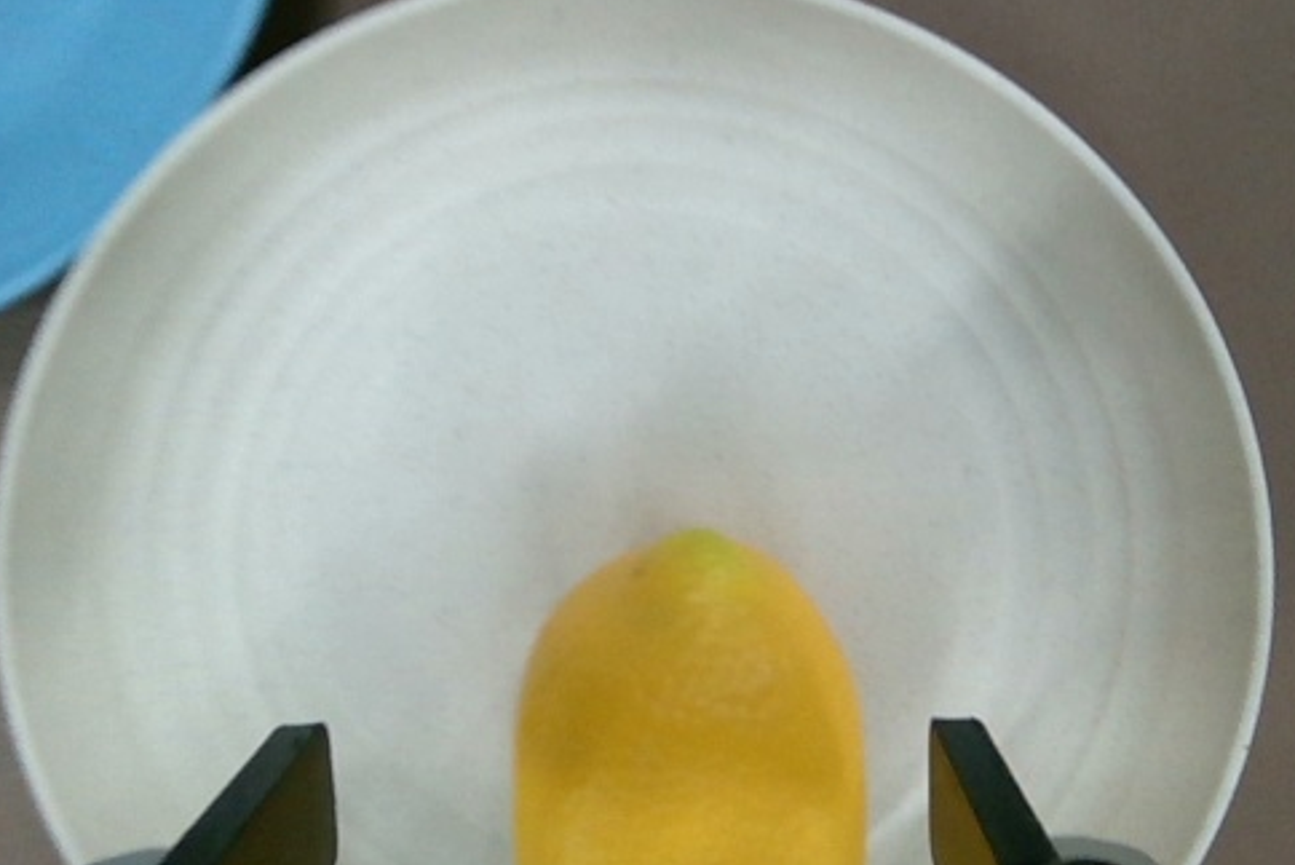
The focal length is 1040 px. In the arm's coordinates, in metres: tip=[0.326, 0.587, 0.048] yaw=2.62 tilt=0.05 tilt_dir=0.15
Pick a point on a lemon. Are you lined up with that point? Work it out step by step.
Lemon: pixel (694, 775)
Where the gripper would land: (631, 740)
Gap right in the image ≈ 0.011 m
Gap up in the image ≈ -0.002 m
Image right, in the arm's axes = (cos(yaw), sin(yaw)) = (cos(2.62), sin(2.62)) = (-0.867, 0.498)
Image up, in the arm's axes = (-sin(yaw), cos(yaw)) = (-0.498, -0.867)
Move = gap right * image right + gap up * image up = 0.011 * (-0.867, 0.498) + (-0.002) * (-0.498, -0.867) = (-0.009, 0.007) m
Target = tip + move = (0.326, 0.587) + (-0.009, 0.007) = (0.317, 0.594) m
Length of the move = sqrt((-0.009)^2 + 0.007^2) = 0.011 m
Lined up (within 0.02 m)? 0.011 < 0.02, so yes
